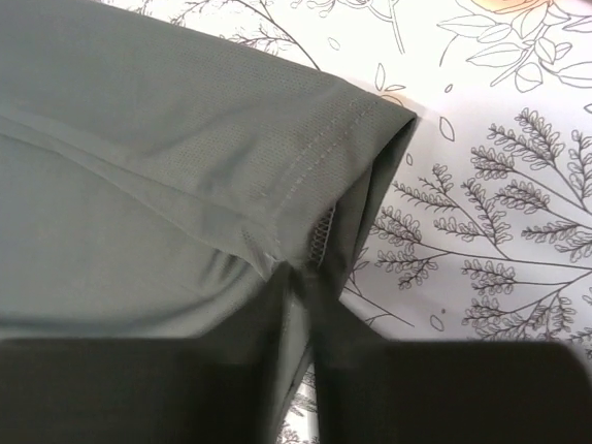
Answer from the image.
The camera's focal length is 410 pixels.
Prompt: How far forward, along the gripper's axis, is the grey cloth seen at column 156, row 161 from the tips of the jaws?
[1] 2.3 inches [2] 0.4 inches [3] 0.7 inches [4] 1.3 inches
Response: [1] 2.3 inches

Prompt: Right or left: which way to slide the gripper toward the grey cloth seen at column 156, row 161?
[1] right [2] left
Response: [2] left

